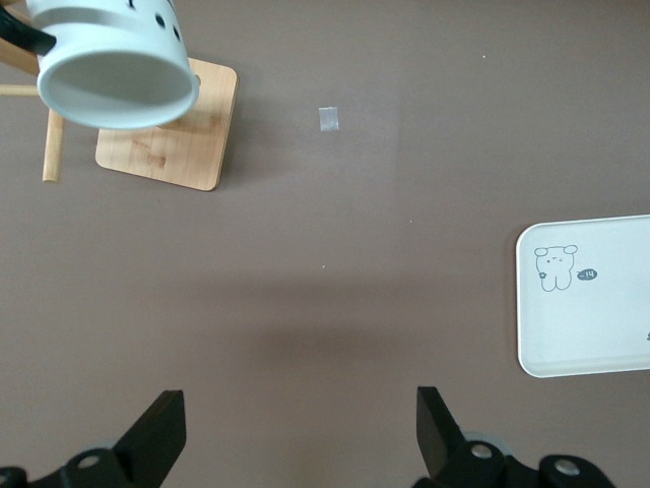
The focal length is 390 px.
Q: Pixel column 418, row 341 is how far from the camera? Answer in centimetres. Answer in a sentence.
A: That's 54.9 cm.
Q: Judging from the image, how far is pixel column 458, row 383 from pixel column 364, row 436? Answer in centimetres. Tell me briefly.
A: roughly 15.5 cm
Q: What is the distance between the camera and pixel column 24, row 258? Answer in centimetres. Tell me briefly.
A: Roughly 52.9 cm.
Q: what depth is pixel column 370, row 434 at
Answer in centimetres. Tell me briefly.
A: About 56.4 cm.
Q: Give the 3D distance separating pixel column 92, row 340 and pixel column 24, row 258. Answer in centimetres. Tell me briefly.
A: Roughly 14.2 cm.
